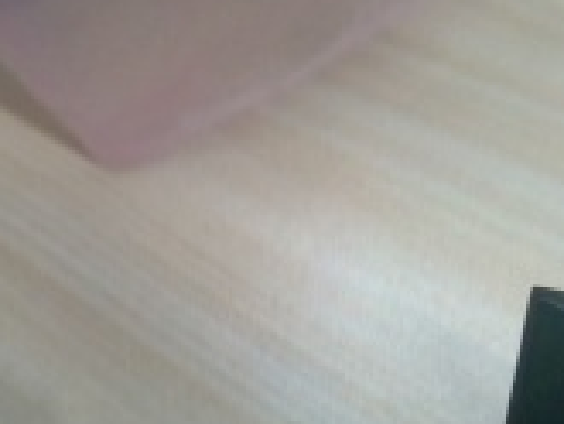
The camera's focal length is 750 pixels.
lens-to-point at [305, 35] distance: 177 millimetres
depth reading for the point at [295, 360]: 131 millimetres
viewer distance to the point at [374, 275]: 143 millimetres
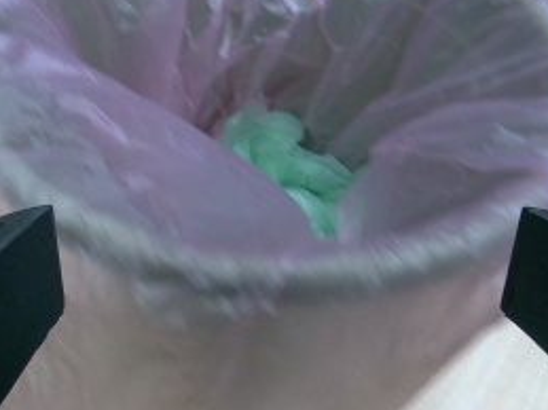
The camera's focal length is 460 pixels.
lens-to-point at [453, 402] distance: 292 millimetres
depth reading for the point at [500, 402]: 295 millimetres
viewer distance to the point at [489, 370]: 305 millimetres
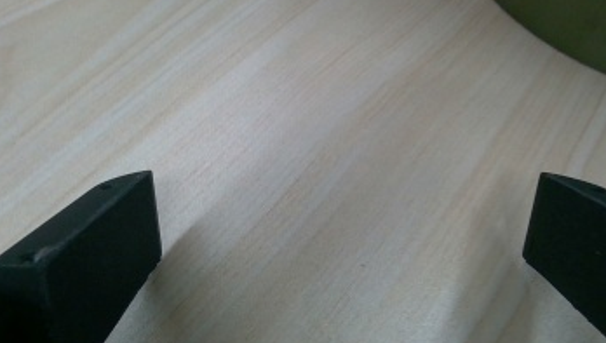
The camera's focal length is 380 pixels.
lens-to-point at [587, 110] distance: 126 millimetres
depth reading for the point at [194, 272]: 101 millimetres
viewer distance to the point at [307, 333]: 96 millimetres
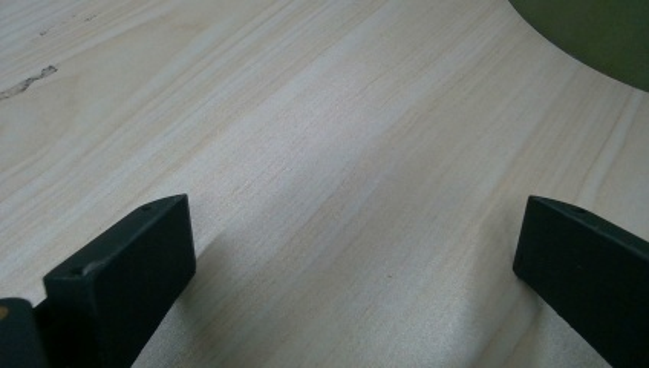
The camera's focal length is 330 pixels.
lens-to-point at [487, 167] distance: 114 millimetres
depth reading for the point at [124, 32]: 143 millimetres
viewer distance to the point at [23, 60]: 136 millimetres
